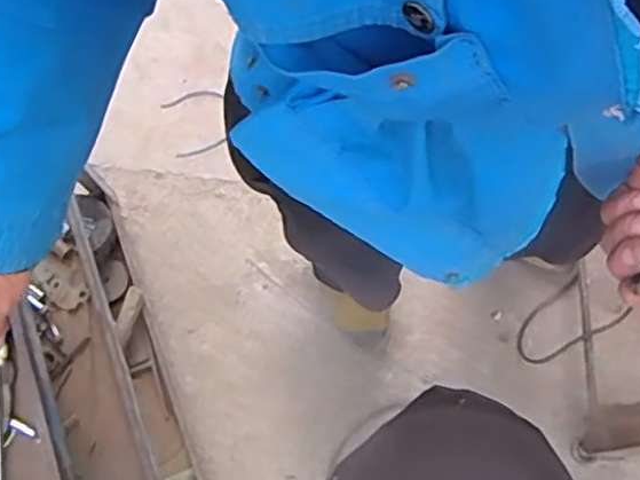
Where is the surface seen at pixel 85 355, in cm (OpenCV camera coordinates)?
(-32.2, 15.5, 101.8)

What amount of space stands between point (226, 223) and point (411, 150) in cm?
104.3

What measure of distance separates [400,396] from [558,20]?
121.1cm

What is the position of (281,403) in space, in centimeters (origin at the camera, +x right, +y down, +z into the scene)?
(-7.2, 28.9, 135.9)

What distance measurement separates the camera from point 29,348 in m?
0.692

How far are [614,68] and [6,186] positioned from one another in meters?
0.401

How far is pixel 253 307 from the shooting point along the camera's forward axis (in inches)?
55.44

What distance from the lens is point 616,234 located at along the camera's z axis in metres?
0.453

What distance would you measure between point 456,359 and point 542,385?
0.155 metres

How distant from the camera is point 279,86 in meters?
0.449

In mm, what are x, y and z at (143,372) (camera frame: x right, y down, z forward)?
(-309, 227, 1307)

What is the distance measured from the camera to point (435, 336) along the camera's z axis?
1412mm

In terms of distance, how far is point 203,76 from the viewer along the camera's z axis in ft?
5.041

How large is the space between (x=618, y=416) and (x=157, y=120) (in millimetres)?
989

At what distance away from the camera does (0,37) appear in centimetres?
43.6

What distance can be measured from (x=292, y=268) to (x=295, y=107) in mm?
1011

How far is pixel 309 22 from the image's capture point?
279 millimetres

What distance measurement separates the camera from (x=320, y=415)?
53.81 inches
